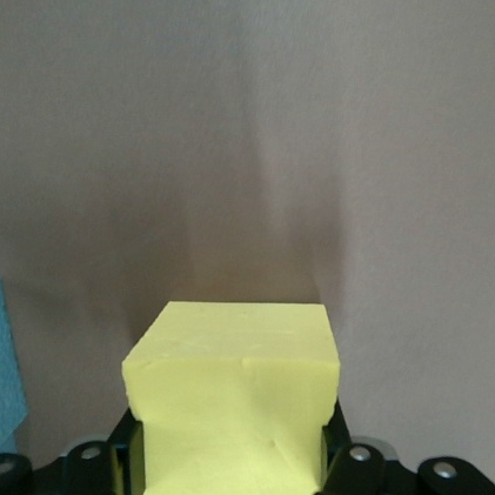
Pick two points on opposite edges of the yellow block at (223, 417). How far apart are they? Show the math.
Physical size ~ 5.7 cm
Edges: (136, 417), (328, 417)
Size in pixels = 328 - 136 = 192 px
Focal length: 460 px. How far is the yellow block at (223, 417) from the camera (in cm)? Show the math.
Depth = focal length * physical size / size in pixels = 460 * 5.7 / 192 = 13.7 cm
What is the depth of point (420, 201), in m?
0.18
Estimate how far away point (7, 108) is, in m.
0.17
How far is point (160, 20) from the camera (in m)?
0.16
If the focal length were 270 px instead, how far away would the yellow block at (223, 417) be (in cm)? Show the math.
Depth = focal length * physical size / size in pixels = 270 * 5.7 / 192 = 8.0 cm
